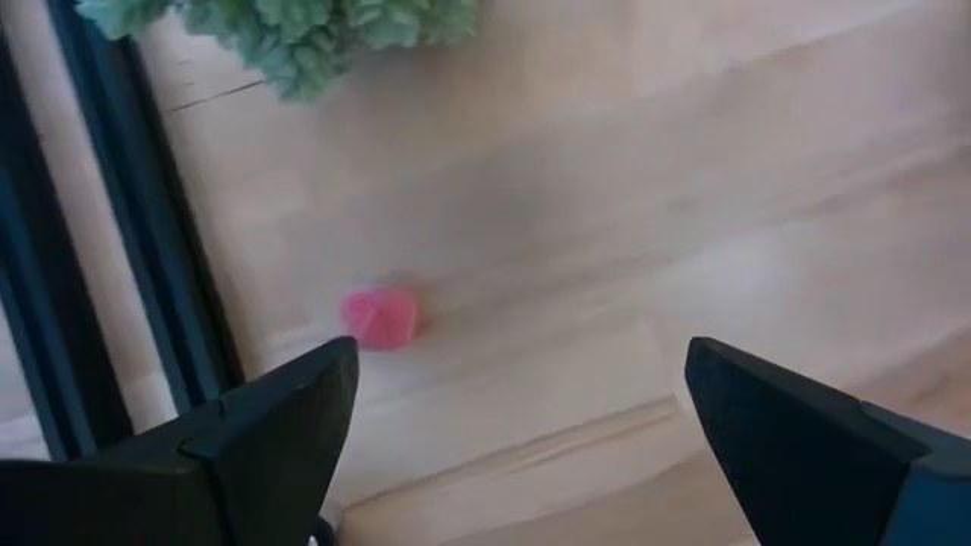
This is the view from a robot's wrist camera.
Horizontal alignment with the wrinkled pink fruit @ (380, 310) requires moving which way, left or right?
left

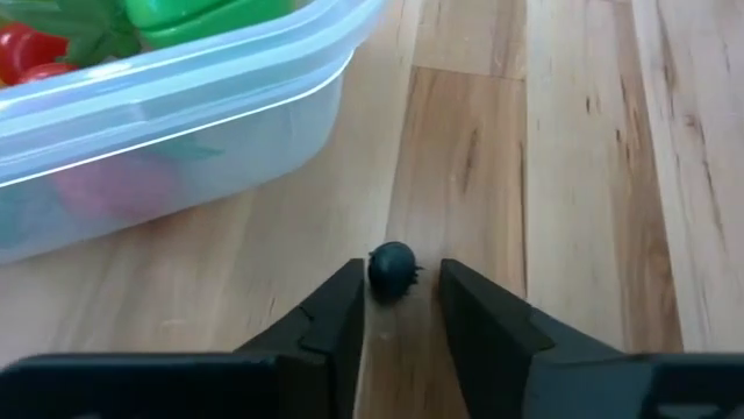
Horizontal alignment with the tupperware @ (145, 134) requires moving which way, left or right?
left

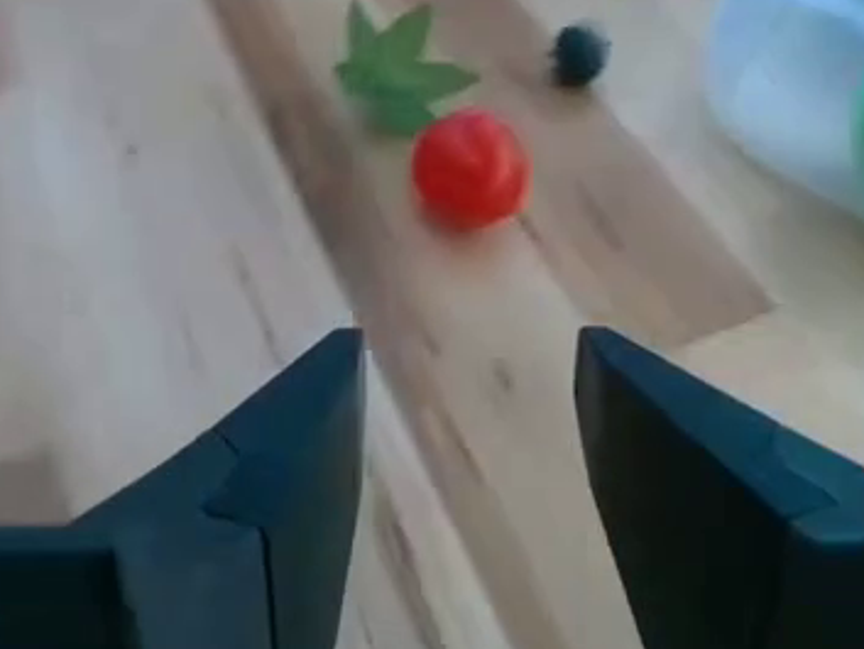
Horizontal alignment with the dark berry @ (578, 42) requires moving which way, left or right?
right

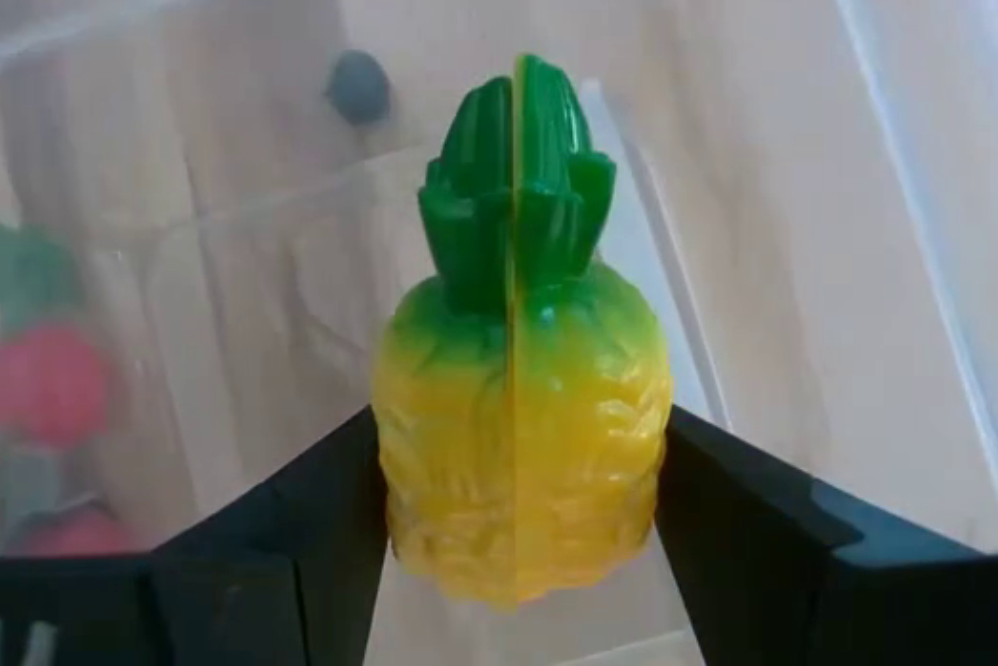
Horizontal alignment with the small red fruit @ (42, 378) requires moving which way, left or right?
left

